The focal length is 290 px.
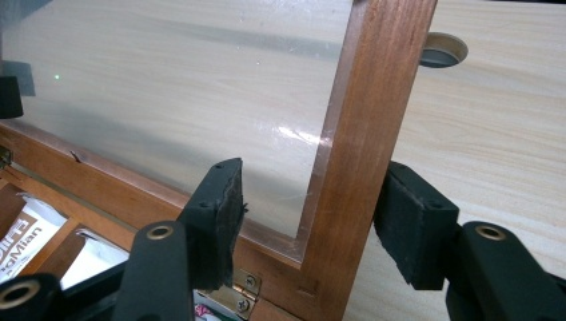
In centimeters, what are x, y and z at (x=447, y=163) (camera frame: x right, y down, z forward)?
(10.5, 0.2, 18.4)

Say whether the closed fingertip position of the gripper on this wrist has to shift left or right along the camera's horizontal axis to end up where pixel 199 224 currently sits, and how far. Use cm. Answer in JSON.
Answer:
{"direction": "left", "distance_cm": 2.9}

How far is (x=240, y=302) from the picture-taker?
0.288 ft

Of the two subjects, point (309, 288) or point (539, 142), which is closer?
point (309, 288)

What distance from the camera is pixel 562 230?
0.496 ft

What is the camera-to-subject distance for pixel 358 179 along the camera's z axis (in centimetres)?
8.0

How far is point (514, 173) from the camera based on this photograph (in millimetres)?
173

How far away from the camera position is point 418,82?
8.95 inches

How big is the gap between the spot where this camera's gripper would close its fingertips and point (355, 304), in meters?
0.081

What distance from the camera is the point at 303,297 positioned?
0.086 metres

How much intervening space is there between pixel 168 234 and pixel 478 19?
0.315 meters

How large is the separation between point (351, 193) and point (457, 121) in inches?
6.37

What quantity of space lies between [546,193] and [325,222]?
158 millimetres

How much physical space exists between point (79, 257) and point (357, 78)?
0.484 ft

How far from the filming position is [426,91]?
0.220 metres

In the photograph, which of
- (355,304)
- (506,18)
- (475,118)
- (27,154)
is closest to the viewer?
(355,304)

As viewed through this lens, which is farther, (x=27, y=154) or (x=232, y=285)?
(x=27, y=154)

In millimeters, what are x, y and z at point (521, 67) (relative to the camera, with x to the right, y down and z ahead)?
(182, -70, 219)

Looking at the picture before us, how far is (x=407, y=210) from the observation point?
76 millimetres

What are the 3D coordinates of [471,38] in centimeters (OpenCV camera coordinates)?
(16.2, -10.4, 24.7)

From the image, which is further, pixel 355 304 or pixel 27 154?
pixel 27 154

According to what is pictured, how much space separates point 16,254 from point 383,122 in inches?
7.67

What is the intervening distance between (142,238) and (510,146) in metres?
0.215

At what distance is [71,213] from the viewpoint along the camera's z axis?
14.3 cm

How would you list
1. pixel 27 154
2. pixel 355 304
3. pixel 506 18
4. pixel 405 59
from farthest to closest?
pixel 506 18 > pixel 27 154 > pixel 355 304 > pixel 405 59

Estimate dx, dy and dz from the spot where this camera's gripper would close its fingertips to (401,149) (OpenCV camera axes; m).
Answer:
(0.071, -0.014, 0.083)

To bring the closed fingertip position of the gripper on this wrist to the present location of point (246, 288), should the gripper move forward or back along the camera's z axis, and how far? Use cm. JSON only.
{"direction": "back", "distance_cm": 2.2}
